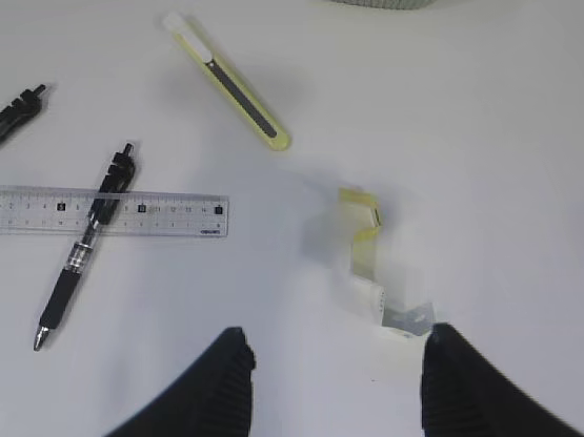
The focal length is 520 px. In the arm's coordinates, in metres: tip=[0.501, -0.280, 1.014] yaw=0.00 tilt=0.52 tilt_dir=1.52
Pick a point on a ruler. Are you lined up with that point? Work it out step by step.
Ruler: pixel (32, 210)
Where the gripper would land: (319, 299)
Offset right in the image ≈ -0.186 m
Offset up in the image ≈ 0.061 m
Image right, in the arm's axes = (cos(yaw), sin(yaw)) = (cos(0.00), sin(0.00)) = (1.000, 0.000)
Image up, in the arm's axes = (-sin(yaw), cos(yaw)) = (0.000, 1.000)
Move = offset right × image right + offset up × image up = -0.186 × (1.000, 0.000) + 0.061 × (0.000, 1.000) = (-0.186, 0.061) m
New position = tip + move = (0.501, -0.280) + (-0.186, 0.061) = (0.315, -0.219) m
Length of the move = √((-0.186)² + 0.061²) = 0.196 m
Lined up (within 0.02 m)? 0.196 ≥ 0.02, so no
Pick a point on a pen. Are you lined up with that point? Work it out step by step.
Pen: pixel (122, 168)
Where the gripper would land: (319, 299)
Offset right in the image ≈ -0.133 m
Offset up in the image ≈ 0.091 m
Image right, in the arm's axes = (cos(yaw), sin(yaw)) = (cos(0.00), sin(0.00)) = (1.000, 0.000)
Image up, in the arm's axes = (-sin(yaw), cos(yaw)) = (0.000, 1.000)
Move = offset right × image right + offset up × image up = -0.133 × (1.000, 0.000) + 0.091 × (0.000, 1.000) = (-0.133, 0.091) m
New position = tip + move = (0.501, -0.280) + (-0.133, 0.091) = (0.368, -0.189) m
Length of the move = √((-0.133)² + 0.091²) = 0.161 m
Lined up (within 0.02 m)? 0.161 ≥ 0.02, so no
